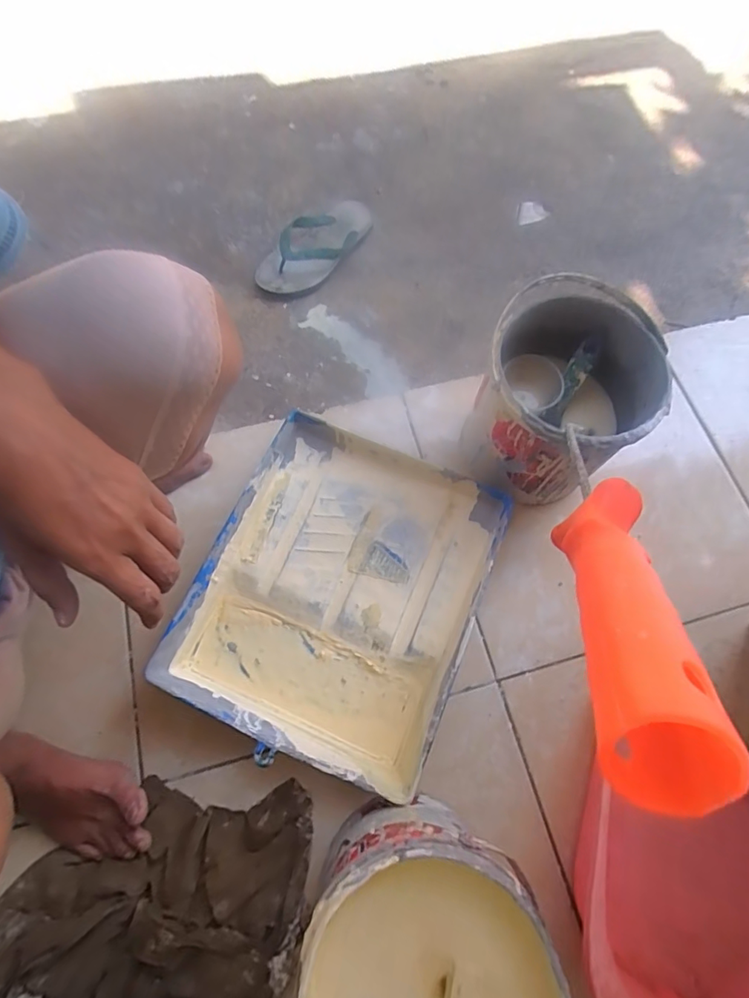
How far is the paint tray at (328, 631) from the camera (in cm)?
54.7
